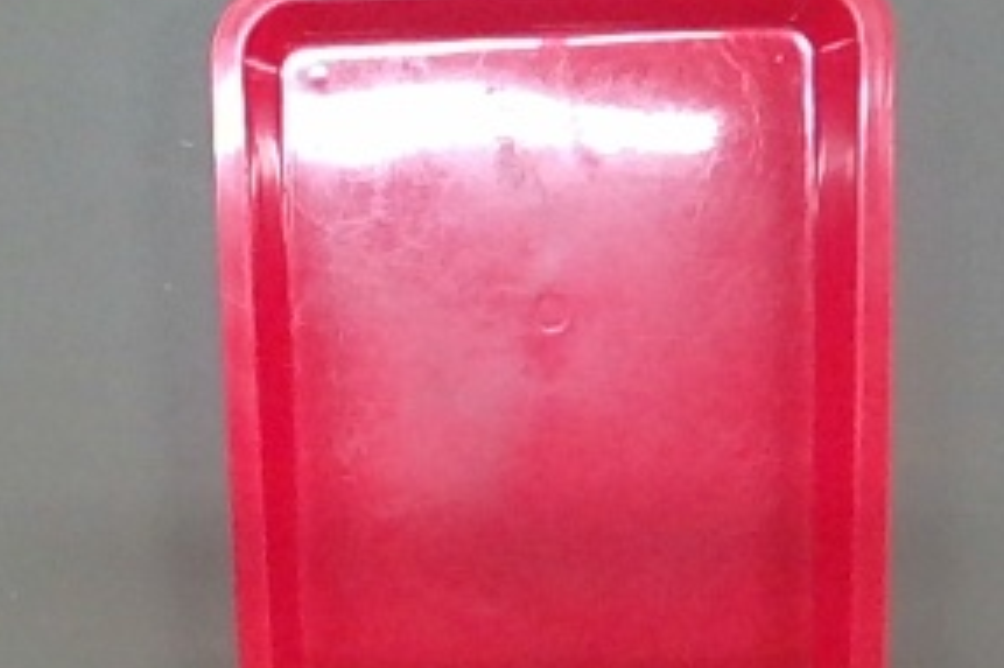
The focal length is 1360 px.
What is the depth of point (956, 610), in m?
0.573
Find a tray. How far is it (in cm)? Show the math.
Location: (550, 361)
Edge pixels: (224, 380), (889, 364)
Apparent size = sqrt((889 - 224)**2 + (380 - 364)**2) = 665 px
Physical size ~ 26.3 cm
Depth = focal length * physical size / apparent size = 1360 * 26.3 / 665 = 53.8 cm
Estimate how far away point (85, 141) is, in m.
0.559
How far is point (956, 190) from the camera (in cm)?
54.9
